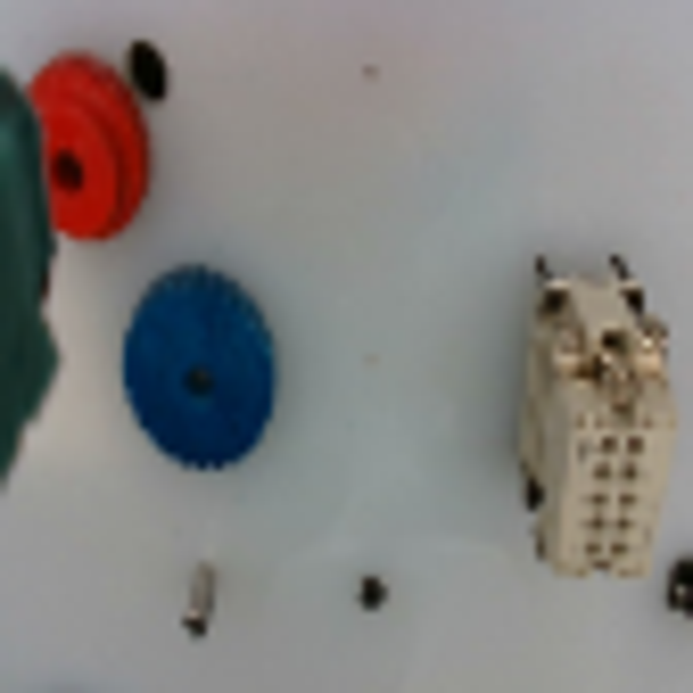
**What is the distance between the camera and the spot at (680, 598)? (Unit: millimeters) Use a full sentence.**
Looking through the camera, the spot at (680, 598) is about 309 millimeters away.

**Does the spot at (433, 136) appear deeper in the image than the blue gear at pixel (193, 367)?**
nope

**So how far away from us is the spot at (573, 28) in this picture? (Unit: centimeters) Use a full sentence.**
In camera coordinates, the spot at (573, 28) has a depth of 24.8 centimeters.

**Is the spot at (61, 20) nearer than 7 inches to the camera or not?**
nope

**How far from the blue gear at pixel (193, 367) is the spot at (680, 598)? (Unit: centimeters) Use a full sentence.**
The vector from the spot at (680, 598) to the blue gear at pixel (193, 367) has a length of 29.3 centimeters.

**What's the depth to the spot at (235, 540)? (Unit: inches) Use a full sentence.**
Looking through the camera, the spot at (235, 540) is about 13.6 inches away.

